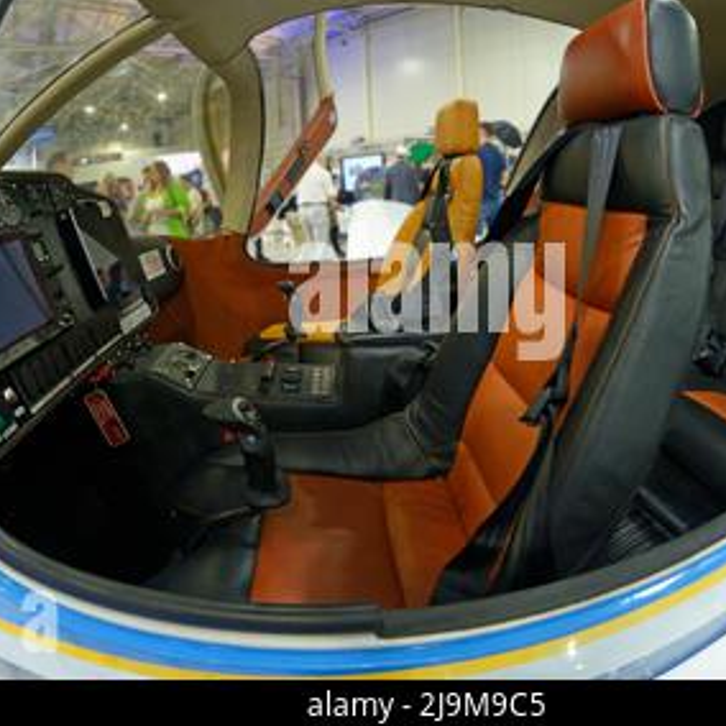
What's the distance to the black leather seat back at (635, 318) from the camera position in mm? ~870 millimeters
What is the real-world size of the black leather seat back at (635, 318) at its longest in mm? ~706 millimeters
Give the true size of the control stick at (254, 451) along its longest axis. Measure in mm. ~181 millimeters
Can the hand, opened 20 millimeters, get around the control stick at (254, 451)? no
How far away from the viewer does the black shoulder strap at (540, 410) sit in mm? ~979 millimeters
